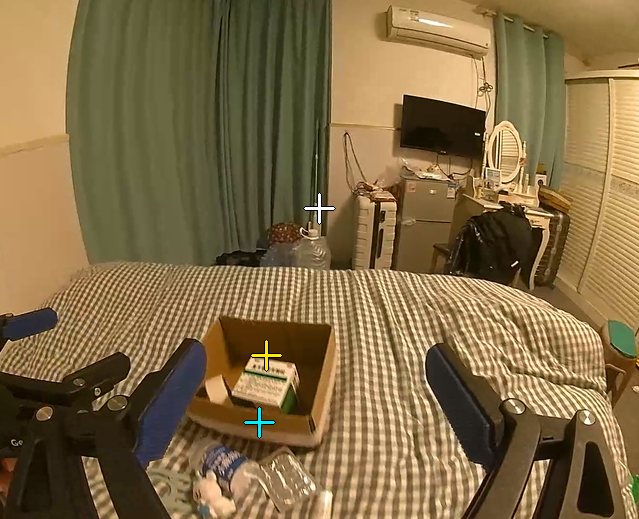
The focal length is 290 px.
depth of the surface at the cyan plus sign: 0.35 metres
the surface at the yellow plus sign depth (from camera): 0.54 metres
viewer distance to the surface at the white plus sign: 2.51 metres
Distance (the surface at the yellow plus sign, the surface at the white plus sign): 2.06 metres
